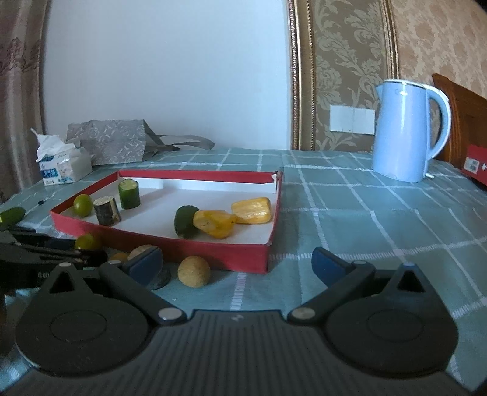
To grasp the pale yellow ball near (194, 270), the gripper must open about 2.9 centimetres.
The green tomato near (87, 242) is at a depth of 20.3 centimetres.
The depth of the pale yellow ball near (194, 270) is 18.2 centimetres.
